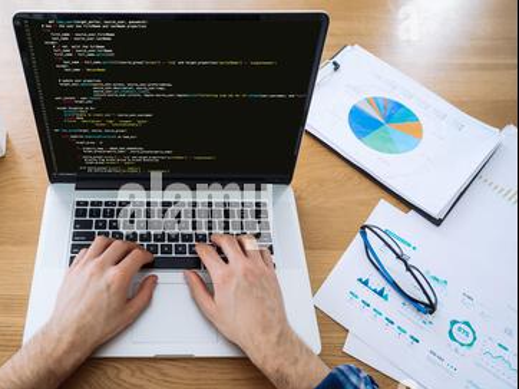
Prompt: For the laptop at (171,152), is its width over 500 millimeters? (yes/no)
Response: No

Prompt: Tell me the actual length of the laptop keyboard. I need it in mm. Just the number.
Response: 261

Prompt: Tell me how far into the scene the laptop at (171,152) sits, measured from the camera. I need it in mm. Just the number.
Response: 858

